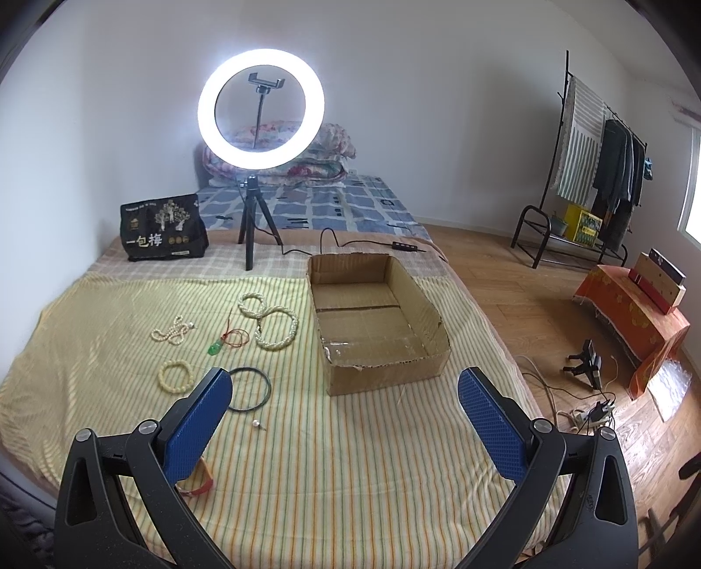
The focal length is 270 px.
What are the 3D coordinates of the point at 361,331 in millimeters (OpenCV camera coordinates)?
(26, 63, 420)

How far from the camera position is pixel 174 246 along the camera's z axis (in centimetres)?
54.4

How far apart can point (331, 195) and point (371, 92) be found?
0.874 m

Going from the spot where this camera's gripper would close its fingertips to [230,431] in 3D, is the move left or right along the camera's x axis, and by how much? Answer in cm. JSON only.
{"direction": "left", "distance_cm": 13.5}

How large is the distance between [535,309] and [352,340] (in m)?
1.195

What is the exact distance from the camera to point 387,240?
2.410 feet

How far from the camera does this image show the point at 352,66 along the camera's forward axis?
1.240 metres

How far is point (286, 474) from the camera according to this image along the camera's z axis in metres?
0.232

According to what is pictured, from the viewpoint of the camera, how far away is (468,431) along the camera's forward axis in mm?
282

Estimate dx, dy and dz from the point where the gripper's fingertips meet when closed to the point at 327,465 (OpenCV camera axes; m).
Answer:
(-0.020, 0.151, 0.117)

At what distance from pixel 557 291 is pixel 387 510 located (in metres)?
1.710

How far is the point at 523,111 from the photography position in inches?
52.77

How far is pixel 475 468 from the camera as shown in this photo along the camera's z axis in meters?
0.240

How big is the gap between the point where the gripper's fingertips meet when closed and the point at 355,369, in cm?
17.0

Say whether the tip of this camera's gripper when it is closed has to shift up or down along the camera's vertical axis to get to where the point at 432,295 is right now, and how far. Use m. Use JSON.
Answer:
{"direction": "up", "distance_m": 0.028}

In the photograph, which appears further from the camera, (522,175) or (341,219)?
(522,175)

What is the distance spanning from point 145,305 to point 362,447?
17.67 inches

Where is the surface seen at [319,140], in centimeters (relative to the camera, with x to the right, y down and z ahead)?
(-11.5, -68.1, 108.3)

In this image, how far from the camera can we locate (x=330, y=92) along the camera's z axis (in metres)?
1.343

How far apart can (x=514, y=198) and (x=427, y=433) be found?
2159 mm

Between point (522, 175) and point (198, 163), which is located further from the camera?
point (522, 175)

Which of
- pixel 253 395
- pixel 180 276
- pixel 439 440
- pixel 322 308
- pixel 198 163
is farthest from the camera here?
pixel 198 163

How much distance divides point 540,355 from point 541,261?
115.1 cm

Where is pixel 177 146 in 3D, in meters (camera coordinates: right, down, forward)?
(-0.721, -0.622, 0.874)

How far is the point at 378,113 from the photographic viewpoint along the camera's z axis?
143.7cm

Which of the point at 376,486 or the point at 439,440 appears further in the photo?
the point at 439,440

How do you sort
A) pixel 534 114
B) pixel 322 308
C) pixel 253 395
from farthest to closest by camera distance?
pixel 534 114
pixel 322 308
pixel 253 395
